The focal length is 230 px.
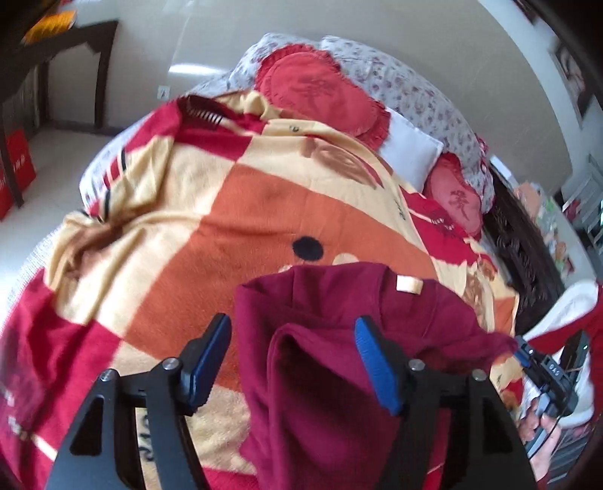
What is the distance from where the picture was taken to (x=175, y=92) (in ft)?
2.929

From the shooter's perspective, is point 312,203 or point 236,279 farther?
point 312,203

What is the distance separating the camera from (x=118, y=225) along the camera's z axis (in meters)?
0.180

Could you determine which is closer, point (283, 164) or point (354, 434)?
point (354, 434)

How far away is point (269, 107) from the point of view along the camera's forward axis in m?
0.365

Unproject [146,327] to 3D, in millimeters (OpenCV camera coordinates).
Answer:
(-111, 54, 146)

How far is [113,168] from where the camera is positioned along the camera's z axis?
204 millimetres

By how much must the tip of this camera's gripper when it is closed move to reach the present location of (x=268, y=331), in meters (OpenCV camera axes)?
(-0.017, 0.021, 0.036)

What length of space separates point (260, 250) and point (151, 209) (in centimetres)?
12.9

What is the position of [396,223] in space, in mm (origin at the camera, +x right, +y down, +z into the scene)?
(161, -52, 324)

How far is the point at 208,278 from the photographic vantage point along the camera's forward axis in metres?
0.192

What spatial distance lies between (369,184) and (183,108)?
1.039ft

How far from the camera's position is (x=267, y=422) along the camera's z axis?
0.438 feet

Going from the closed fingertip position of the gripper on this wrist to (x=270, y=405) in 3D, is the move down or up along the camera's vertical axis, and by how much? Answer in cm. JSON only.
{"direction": "down", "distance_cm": 6.8}

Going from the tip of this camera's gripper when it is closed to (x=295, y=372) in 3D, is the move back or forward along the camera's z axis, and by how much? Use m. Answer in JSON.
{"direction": "forward", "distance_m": 0.021}

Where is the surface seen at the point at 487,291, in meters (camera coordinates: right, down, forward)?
(0.450, 0.079, 0.381)

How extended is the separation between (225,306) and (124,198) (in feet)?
0.522

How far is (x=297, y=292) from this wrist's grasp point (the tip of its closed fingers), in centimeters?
7.7

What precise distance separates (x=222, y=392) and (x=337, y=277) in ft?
0.513

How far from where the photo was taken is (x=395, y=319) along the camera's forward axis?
9.92 inches

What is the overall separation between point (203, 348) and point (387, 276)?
23.0cm

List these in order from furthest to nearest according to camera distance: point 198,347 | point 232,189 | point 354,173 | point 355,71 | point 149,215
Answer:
point 355,71
point 354,173
point 232,189
point 149,215
point 198,347

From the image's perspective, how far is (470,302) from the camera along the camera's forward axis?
0.305 m

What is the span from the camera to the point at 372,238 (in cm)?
28.1

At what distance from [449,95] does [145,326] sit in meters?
1.383

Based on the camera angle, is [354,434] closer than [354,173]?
Yes

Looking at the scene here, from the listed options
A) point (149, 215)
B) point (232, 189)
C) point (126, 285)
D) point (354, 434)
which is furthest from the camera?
point (232, 189)
